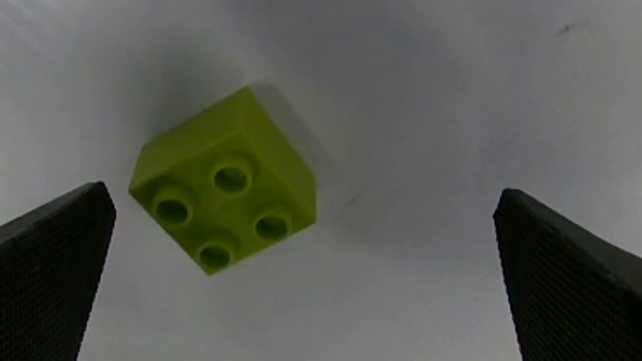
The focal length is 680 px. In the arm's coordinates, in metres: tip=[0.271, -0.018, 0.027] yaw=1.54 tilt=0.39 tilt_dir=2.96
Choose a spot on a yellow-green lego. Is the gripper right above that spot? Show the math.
Yellow-green lego: at (222, 181)
Going straight down, the gripper lands at: (299, 177)
Offset right in the picture ≈ -0.017 m
Offset up in the picture ≈ 0.002 m
Picture right, in the arm's axes = (cos(yaw), sin(yaw)) = (cos(1.54), sin(1.54)) = (0.031, 1.000)
Picture up, in the arm's axes = (-sin(yaw), cos(yaw)) = (-1.000, 0.031)
Move = offset right * picture right + offset up * picture up = -0.017 * (0.031, 1.000) + 0.002 * (-1.000, 0.031) = (-0.003, -0.017) m
Target = tip + move = (0.271, -0.018) + (-0.003, -0.017) = (0.268, -0.035) m
Length of the move = sqrt((-0.003)^2 + (-0.017)^2) = 0.017 m
Lined up (within 0.02 m)? 0.017 < 0.02, so yes
